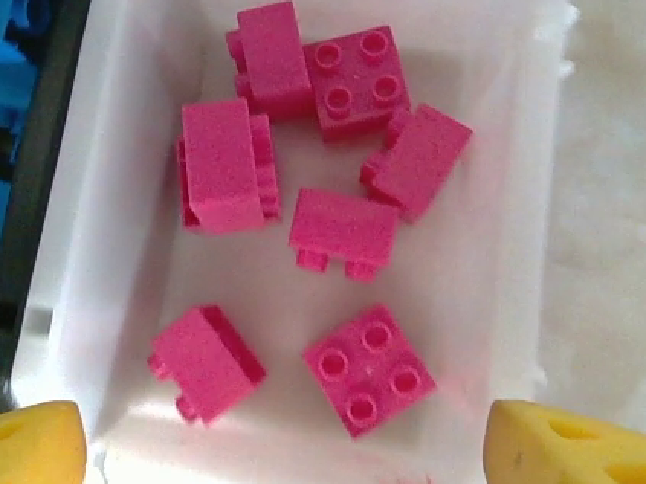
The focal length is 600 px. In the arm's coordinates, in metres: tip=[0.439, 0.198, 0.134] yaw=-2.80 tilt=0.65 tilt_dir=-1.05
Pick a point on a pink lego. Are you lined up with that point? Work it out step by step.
Pink lego: at (370, 374)
Spot straight below the gripper: (325, 374)
Error right in the picture ≈ 0.014 m
Error up in the picture ≈ 0.000 m
Picture right, in the arm's axes = (cos(yaw), sin(yaw)) = (cos(-2.80), sin(-2.80)) = (-0.942, -0.335)
Picture up, in the arm's axes = (-sin(yaw), cos(yaw)) = (0.335, -0.942)
Move = error right × picture right + error up × picture up = 0.014 × (-0.942, -0.335) + 0.000 × (0.335, -0.942) = (-0.013, -0.005) m
Goal = tip + move = (0.439, 0.198) + (-0.013, -0.005) = (0.426, 0.193) m
Length of the move = √((-0.013)² + (-0.005)²) = 0.014 m
Lined up (within 0.02 m)? 0.014 < 0.02, so yes
